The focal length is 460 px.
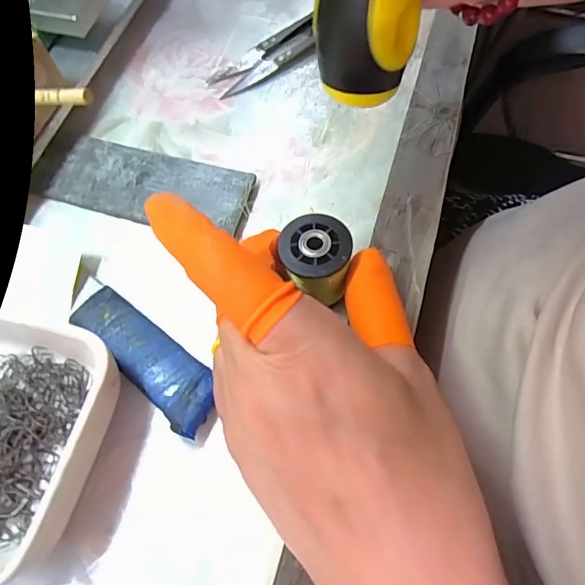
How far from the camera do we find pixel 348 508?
4.71 inches

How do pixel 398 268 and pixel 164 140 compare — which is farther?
pixel 164 140

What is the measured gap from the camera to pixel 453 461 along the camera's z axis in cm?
12.7

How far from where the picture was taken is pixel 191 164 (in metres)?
0.223

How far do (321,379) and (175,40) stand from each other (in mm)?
231

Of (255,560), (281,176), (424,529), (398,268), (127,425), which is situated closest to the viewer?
(424,529)

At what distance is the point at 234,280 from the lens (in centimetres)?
12.2

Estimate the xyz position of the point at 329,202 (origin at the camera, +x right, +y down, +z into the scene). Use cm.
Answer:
(1.7, -4.1, 21.3)

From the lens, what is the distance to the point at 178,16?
0.268m

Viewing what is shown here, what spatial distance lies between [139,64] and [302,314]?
0.207 m

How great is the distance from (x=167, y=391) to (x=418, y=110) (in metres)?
0.182

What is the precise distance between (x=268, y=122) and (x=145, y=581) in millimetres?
204

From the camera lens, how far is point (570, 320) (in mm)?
184

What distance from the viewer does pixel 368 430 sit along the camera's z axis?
0.393 feet

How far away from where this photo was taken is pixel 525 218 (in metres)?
0.254

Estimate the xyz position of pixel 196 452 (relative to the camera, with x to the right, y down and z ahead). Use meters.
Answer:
(-0.035, 0.059, 0.170)

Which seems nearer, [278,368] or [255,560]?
[278,368]

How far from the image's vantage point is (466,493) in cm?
12.5

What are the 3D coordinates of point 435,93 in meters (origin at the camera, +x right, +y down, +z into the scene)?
(0.074, -0.102, 0.238)

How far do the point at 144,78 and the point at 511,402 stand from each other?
0.244 meters

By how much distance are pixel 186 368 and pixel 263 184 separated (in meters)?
0.095

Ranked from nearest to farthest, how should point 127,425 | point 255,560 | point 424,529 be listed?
point 424,529 → point 255,560 → point 127,425

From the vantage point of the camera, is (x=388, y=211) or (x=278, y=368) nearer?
(x=278, y=368)
